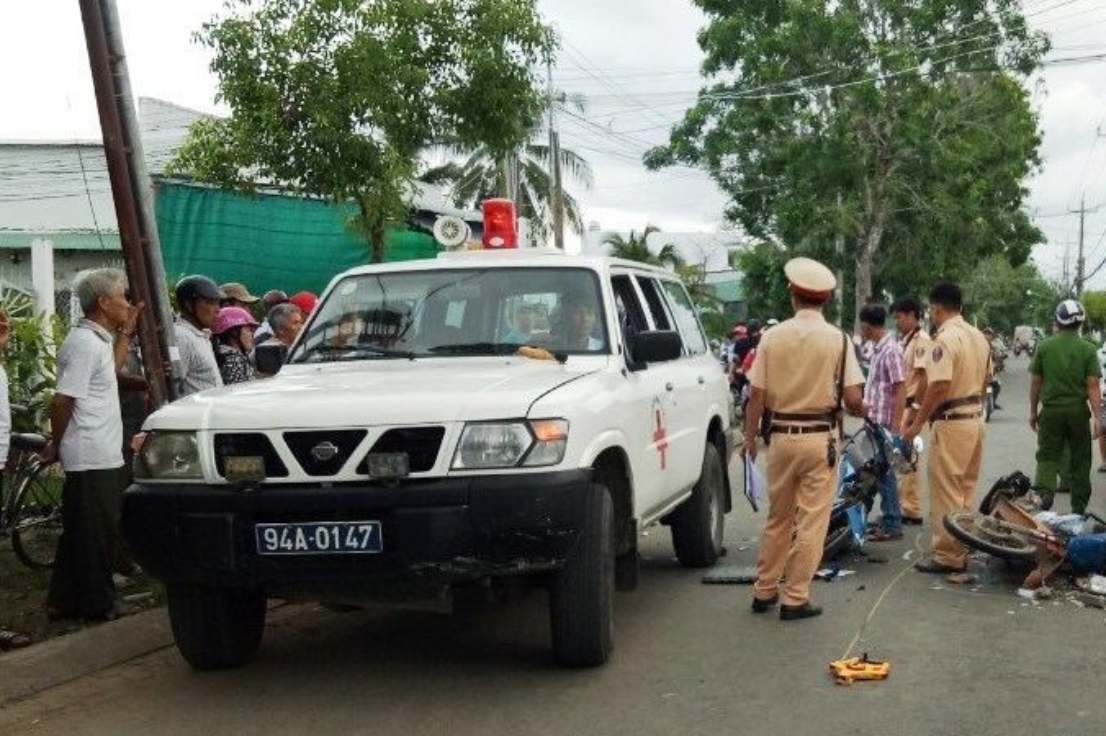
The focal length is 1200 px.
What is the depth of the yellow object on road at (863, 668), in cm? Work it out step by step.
Edges: (829, 671), (890, 665)
Actual size ~ 27.8 cm
Apparent size = sqrt((890 - 829)**2 + (671 - 665)**2) = 61 px
Depth = focal length * actual size / apparent size = 1200 * 27.8 / 61 = 546.9 cm
